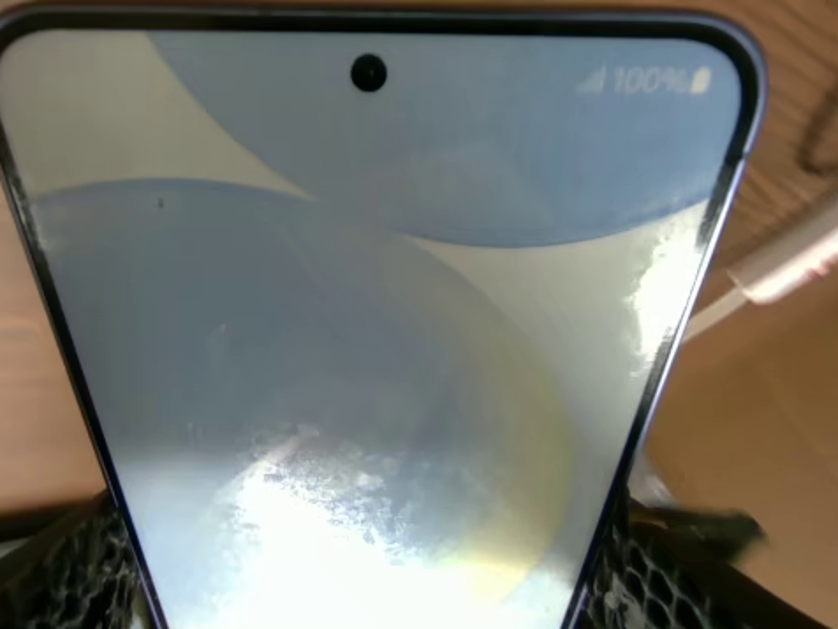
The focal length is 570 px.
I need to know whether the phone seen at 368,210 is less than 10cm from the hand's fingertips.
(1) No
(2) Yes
2
